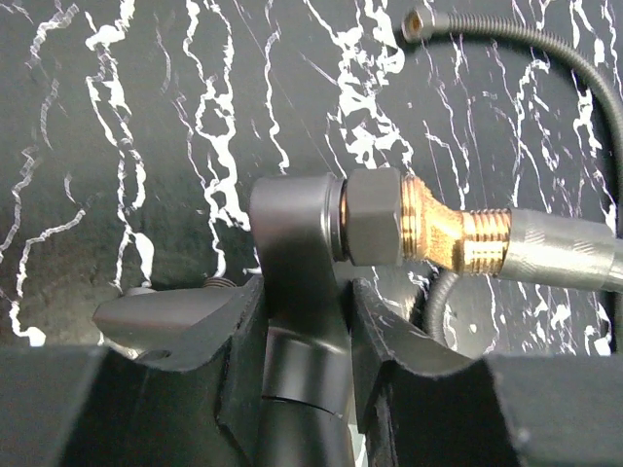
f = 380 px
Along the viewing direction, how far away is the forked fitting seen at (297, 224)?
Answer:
114 millimeters
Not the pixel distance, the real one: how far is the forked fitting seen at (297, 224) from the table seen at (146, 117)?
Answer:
170 millimeters
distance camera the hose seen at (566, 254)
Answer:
120 millimeters
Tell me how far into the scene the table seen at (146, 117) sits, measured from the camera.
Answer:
234 millimeters
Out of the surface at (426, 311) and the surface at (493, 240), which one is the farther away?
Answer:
the surface at (426, 311)
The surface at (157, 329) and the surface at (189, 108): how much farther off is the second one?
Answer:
65 millimeters
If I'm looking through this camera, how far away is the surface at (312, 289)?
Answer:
128 millimeters
